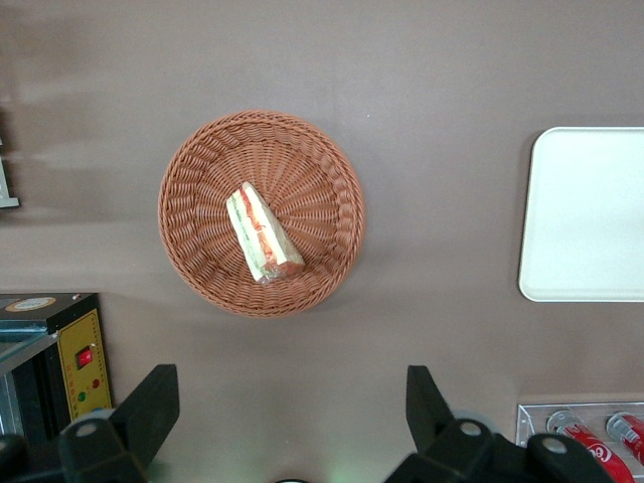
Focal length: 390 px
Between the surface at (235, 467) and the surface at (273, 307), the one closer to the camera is the surface at (273, 307).
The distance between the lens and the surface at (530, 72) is 55.5 cm.
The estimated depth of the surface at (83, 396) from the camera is 58.2 cm.
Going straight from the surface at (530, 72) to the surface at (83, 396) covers 81.2 cm.
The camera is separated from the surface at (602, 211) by 59.0 cm.
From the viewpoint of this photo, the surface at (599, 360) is 64.2 cm away.
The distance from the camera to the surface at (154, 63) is 56.2 cm.
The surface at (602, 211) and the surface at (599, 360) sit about 25.0 cm from each other.
